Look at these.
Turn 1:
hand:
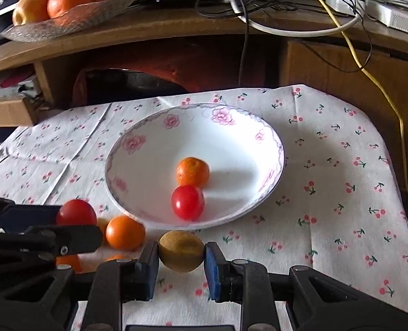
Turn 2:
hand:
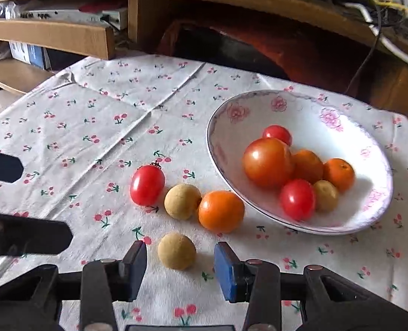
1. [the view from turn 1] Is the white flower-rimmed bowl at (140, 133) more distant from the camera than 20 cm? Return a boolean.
true
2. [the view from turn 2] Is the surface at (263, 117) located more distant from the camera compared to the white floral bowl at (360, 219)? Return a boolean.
true
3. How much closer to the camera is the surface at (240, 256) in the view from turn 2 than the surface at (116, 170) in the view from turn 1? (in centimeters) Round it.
8 cm
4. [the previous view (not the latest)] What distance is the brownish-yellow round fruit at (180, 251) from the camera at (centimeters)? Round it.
roughly 13 cm
